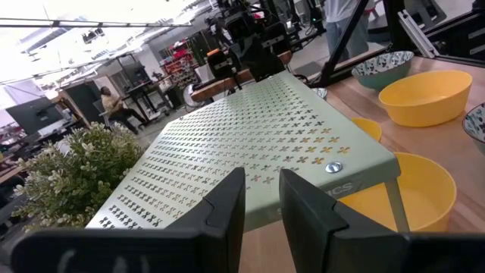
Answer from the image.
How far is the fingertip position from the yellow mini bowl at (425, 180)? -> 0.219 m
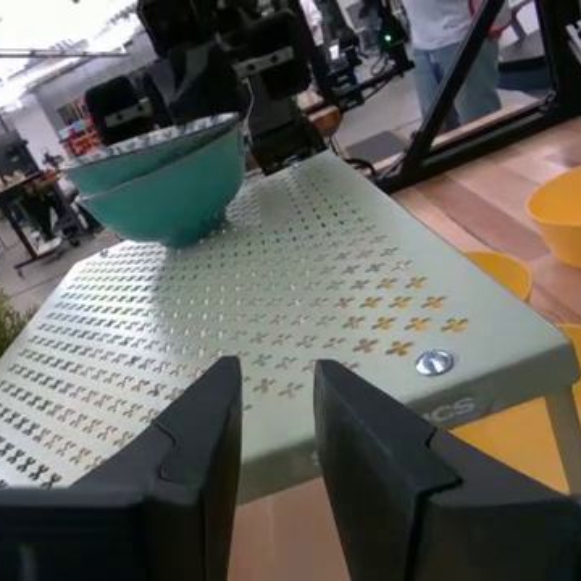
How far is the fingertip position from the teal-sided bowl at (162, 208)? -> 0.215 m
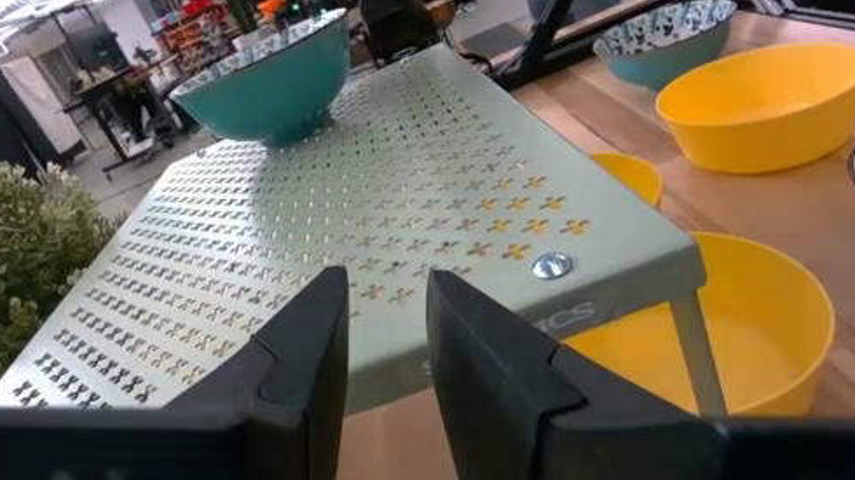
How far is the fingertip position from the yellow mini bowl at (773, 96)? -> 0.445 m
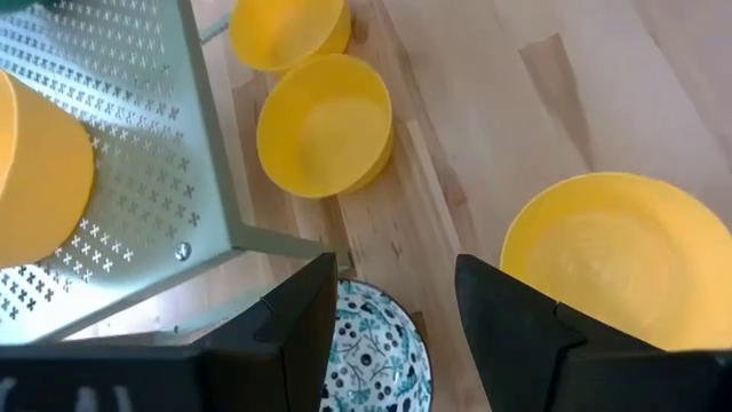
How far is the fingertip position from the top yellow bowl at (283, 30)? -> 0.361 m
